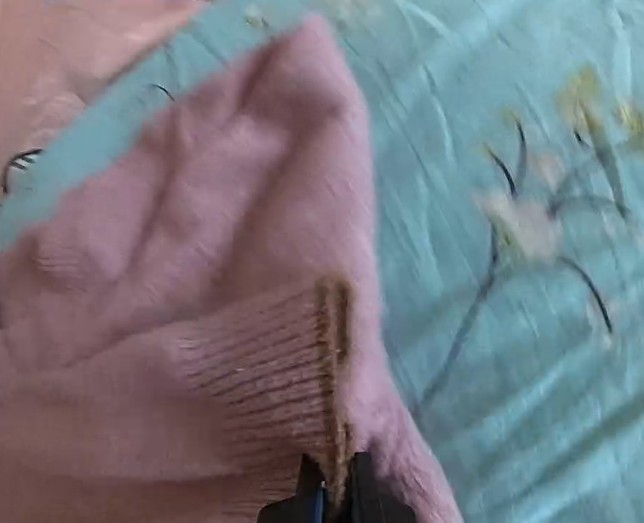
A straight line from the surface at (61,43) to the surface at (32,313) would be 21.2 centimetres long.
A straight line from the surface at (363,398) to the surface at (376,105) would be 11.3 centimetres long.
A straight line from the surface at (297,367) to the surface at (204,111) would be 13.1 centimetres long.
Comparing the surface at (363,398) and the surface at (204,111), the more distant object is the surface at (204,111).
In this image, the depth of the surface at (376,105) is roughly 16.8 centimetres.
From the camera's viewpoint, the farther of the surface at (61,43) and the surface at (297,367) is the surface at (61,43).
